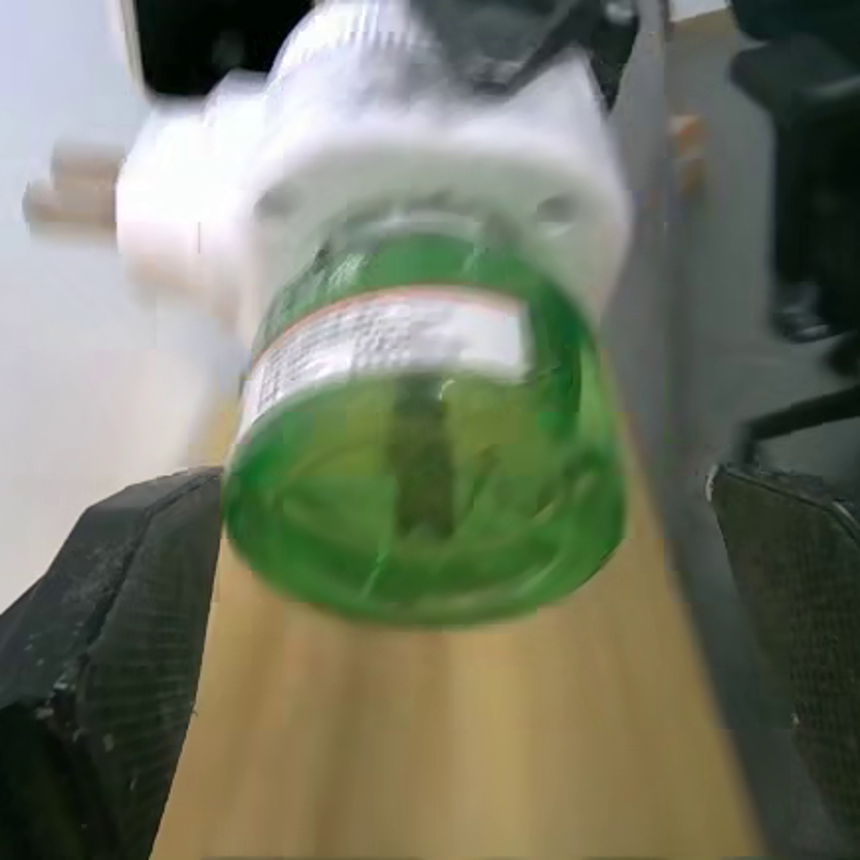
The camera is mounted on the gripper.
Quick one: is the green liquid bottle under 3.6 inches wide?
Yes
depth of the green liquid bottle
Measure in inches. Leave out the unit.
3.8
